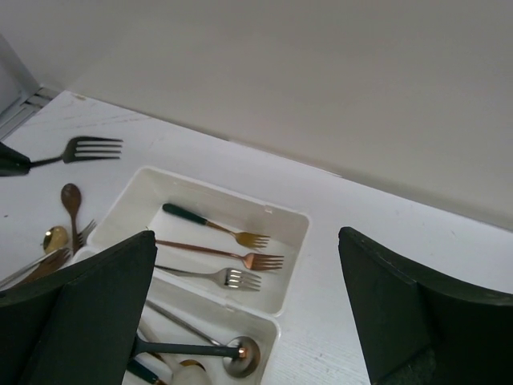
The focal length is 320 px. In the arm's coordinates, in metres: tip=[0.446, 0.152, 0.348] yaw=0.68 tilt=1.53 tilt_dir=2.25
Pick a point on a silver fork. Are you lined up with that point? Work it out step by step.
Silver fork: at (228, 278)
Spot straight below the gripper: (258, 359)
Offset right in the picture: about -0.043 m
Offset up in the picture: about 0.108 m
Picture right, in the arm's axes = (cos(yaw), sin(yaw)) = (cos(0.68), sin(0.68)) = (0.778, 0.629)
Picture up, in the arm's axes = (-sin(yaw), cos(yaw)) = (-0.629, 0.778)
Move = offset right * picture right + offset up * picture up = -0.043 * (0.778, 0.629) + 0.108 * (-0.629, 0.778) = (-0.101, 0.057) m
New position = tip + move = (0.446, 0.152) + (-0.101, 0.057) = (0.345, 0.209) m
Distance to move = sqrt((-0.101)^2 + 0.057^2) = 0.116 m
Lined up (within 0.02 m)? 0.116 >= 0.02, so no
